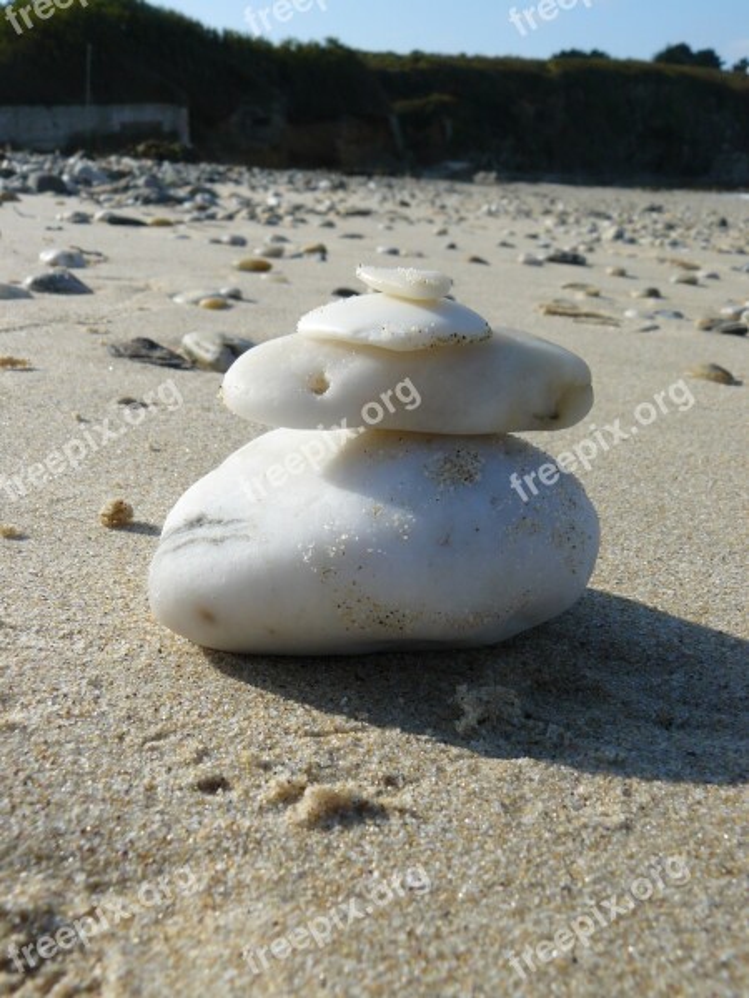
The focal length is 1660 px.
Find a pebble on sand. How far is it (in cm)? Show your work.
Pixel: (148, 353)
Edges: (109, 345), (192, 365)
Size in pixels = √((192 - 109)² + (365 - 345)²) = 85 px
Actual size ≈ 3.4 cm
Distance from the camera = focal length · actual size / size in pixels = 1660 · 3.4 / 85 = 66.4 cm
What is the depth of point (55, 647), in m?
0.399
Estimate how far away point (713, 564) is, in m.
0.477
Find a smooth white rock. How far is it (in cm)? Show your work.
Pixel: (370, 546)
Edges: (153, 563), (596, 533)
Size in pixels = √((596 - 153)² + (563 - 533)²) = 444 px
Actual size ≈ 10.5 cm
Distance from the camera = focal length · actual size / size in pixels = 1660 · 10.5 / 444 = 39.3 cm
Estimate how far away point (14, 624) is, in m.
0.406
